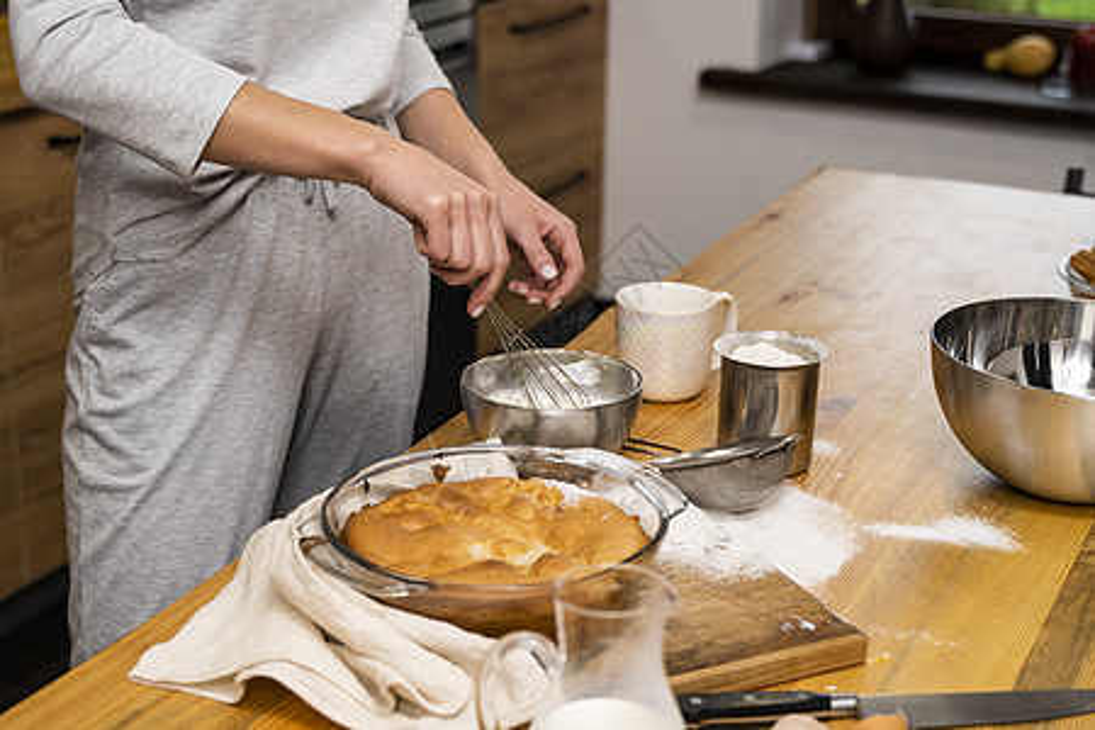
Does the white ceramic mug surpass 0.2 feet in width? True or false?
True.
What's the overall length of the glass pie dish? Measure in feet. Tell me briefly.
close to 0.9 feet
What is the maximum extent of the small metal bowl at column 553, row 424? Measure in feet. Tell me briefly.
Around 0.5 feet long.
